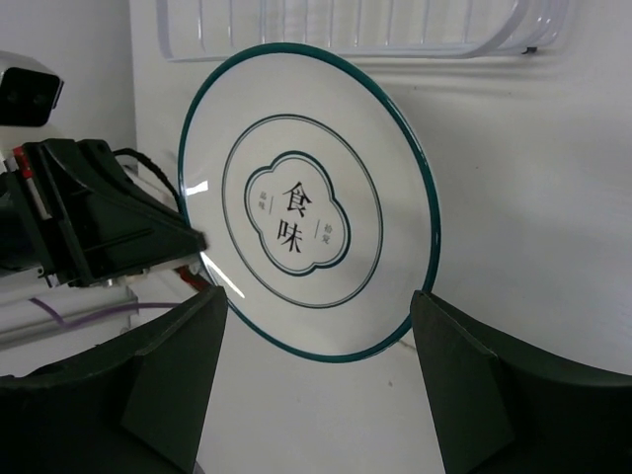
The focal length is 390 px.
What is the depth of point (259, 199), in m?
0.227
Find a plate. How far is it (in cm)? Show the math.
Location: (308, 190)
Edges: (258, 46), (364, 357)
Span in the image = sqrt((364 - 258)^2 + (357 - 46)^2) = 329 px
True span: about 16.2 cm
Depth = focal length * true span / span in the image = 390 * 16.2 / 329 = 19.2 cm
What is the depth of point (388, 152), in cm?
16.0
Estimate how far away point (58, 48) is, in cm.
67.8
